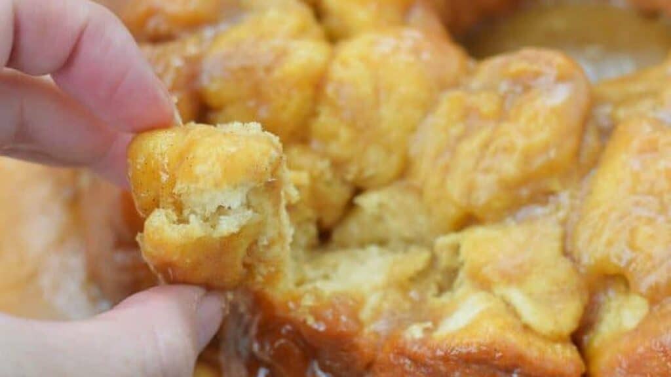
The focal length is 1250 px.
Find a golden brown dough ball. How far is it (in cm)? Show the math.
Location: (502, 138)
Edges: (426, 207), (580, 69)
Span in the image = sqrt((580 - 426)^2 + (207 - 69)^2) = 207 px
Actual span ≈ 5.0 cm
Distance from the camera = focal length * actual span / span in the image = 1250 * 5.0 / 207 = 30.2 cm
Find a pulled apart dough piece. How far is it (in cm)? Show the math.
Location: (213, 204)
Edges: (162, 130), (267, 283)
Span in the image = sqrt((267 - 162)^2 + (283 - 130)^2) = 186 px
Actual span ≈ 3.8 cm
Distance from the camera = focal length * actual span / span in the image = 1250 * 3.8 / 186 = 25.5 cm
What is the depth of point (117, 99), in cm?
27.4
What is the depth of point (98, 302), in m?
0.320
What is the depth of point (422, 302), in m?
0.291
